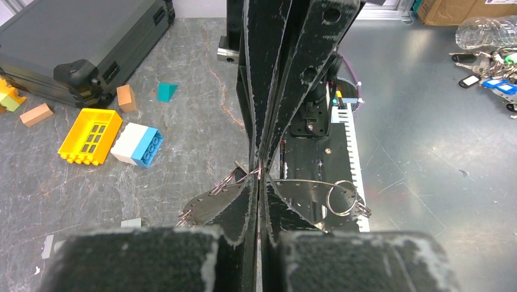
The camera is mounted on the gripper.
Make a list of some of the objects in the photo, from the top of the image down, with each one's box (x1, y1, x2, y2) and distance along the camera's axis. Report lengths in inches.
1. black hard case: [0, 0, 175, 108], 18.3 in
2. clear plastic bottle: [455, 15, 517, 50], 22.3 in
3. bunch of keys: [452, 48, 517, 88], 21.4 in
4. blue toy block: [157, 83, 178, 102], 21.1 in
5. orange wooden block: [117, 85, 137, 113], 20.1 in
6. orange wooden block: [20, 103, 53, 127], 20.1 in
7. yellow toy window block: [58, 108, 123, 165], 19.1 in
8. white toy block: [110, 123, 149, 165], 17.5 in
9. blue toy block: [131, 128, 163, 167], 17.6 in
10. white toy block: [121, 218, 143, 228], 14.8 in
11. white toy block: [41, 235, 54, 259], 14.5 in

